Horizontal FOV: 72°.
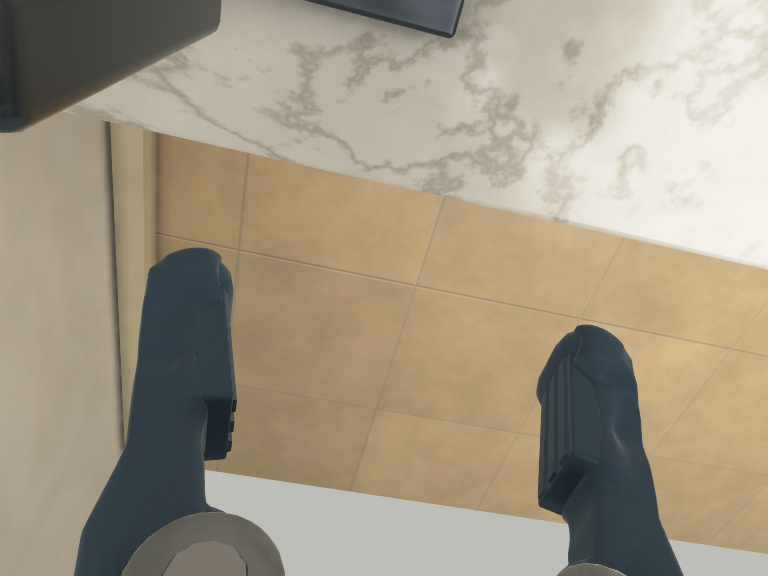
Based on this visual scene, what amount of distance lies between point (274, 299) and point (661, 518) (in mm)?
1755

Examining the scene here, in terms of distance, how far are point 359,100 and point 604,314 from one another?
1.38m

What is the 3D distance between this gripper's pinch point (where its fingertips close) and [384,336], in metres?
1.48

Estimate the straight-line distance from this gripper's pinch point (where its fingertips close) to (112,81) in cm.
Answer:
11.3

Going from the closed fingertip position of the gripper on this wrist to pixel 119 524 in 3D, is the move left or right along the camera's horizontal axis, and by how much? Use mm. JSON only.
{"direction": "left", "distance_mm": 34}

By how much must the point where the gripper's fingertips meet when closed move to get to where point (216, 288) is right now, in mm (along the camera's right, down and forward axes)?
(-35, -8, -21)

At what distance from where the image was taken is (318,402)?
68.85 inches

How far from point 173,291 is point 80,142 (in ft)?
3.86

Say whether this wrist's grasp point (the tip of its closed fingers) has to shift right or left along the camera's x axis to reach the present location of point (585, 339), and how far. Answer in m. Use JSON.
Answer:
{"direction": "right", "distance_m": 0.041}

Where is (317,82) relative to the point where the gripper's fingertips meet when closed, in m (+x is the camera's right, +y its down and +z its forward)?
(-0.048, -0.148, 0.236)

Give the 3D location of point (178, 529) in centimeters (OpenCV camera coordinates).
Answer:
(-2.4, 2.9, 6.3)

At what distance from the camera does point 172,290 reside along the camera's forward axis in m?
0.10

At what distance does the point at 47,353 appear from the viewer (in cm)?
111.8

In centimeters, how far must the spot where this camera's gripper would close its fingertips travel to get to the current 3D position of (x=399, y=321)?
144.8

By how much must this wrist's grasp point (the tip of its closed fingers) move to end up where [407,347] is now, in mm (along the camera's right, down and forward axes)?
(70, 174, 1498)

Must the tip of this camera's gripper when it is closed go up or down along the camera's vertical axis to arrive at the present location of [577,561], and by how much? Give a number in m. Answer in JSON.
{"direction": "down", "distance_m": 0.031}

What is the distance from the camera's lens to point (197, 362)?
0.09 meters

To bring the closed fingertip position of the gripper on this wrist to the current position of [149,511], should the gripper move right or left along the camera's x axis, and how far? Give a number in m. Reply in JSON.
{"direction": "left", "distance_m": 0.031}

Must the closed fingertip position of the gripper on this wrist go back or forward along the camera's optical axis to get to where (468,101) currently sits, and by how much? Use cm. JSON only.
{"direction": "forward", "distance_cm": 24.3}

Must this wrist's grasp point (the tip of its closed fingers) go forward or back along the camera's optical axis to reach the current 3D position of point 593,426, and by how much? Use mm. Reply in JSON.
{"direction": "back", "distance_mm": 26}
